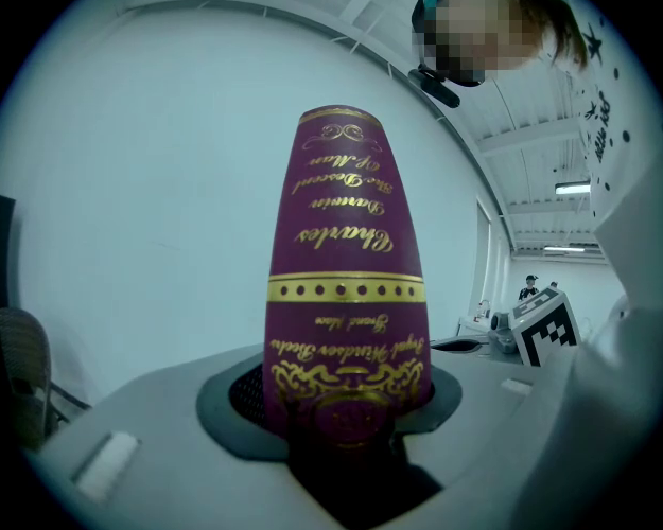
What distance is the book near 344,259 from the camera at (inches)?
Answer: It's about 2.4 in away.
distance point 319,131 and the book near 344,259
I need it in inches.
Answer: The distance is about 3.2 in.
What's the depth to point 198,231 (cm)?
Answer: Maybe 40.8 cm.
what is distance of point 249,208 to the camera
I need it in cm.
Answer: It's roughly 47.7 cm from the lens.
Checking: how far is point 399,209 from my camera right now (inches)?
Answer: Point 399,209 sits about 2.9 in away.
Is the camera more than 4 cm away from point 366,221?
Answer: yes
